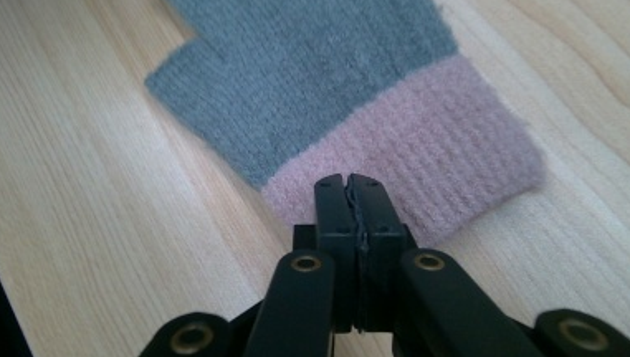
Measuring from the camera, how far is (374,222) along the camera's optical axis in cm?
7.9

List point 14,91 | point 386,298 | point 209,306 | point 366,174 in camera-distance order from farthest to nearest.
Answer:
point 14,91 → point 209,306 → point 366,174 → point 386,298

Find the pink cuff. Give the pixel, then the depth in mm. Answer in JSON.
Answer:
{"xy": [429, 162], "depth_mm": 115}

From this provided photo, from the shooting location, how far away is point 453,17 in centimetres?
13.6

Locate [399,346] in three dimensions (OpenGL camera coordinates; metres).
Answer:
(0.017, -0.035, -0.074)

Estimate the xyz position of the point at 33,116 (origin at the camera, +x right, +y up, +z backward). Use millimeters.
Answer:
(-114, 25, -144)

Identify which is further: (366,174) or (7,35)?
(7,35)

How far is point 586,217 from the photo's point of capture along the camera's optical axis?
0.120 metres

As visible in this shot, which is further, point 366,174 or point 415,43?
point 415,43

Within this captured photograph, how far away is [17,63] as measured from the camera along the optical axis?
14.9 centimetres

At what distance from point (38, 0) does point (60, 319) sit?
5.24 inches

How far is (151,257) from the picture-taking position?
0.425 ft

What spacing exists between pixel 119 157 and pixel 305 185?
0.079 meters

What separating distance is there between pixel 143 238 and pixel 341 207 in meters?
0.084

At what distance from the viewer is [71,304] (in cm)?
12.9

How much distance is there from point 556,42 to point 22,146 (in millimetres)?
209

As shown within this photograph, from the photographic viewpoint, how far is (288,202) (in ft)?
0.360

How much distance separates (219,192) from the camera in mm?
131
